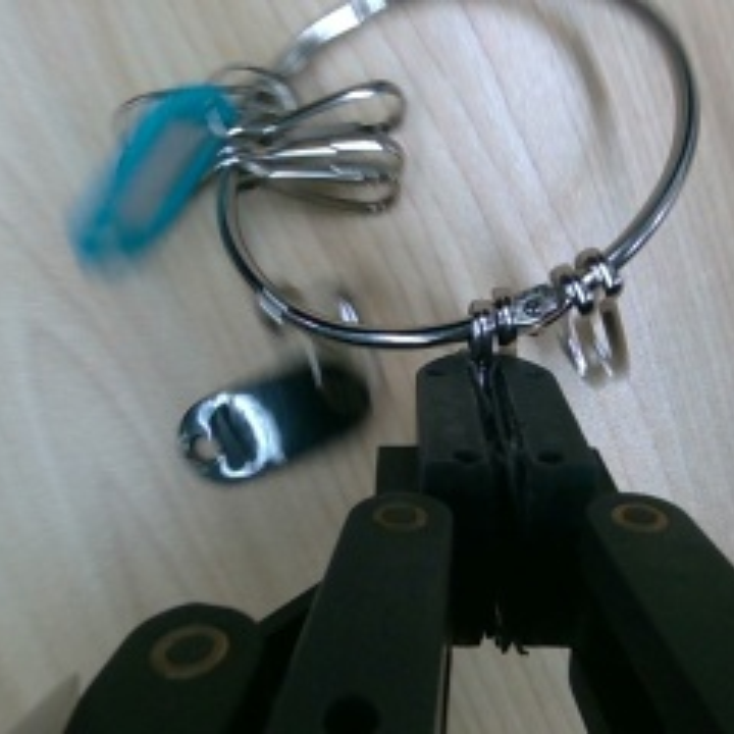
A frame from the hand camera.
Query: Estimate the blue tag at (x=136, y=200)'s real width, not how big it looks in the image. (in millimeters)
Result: approx. 18 mm
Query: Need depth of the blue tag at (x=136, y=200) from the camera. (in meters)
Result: approx. 0.147 m
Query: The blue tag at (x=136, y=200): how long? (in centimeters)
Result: approx. 4.8 cm
